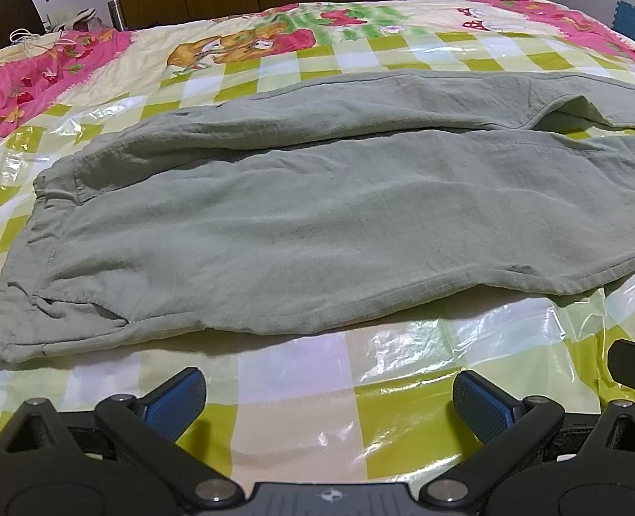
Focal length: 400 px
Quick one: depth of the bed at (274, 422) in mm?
166
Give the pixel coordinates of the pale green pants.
(328, 209)
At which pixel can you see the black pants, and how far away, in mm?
not in the image
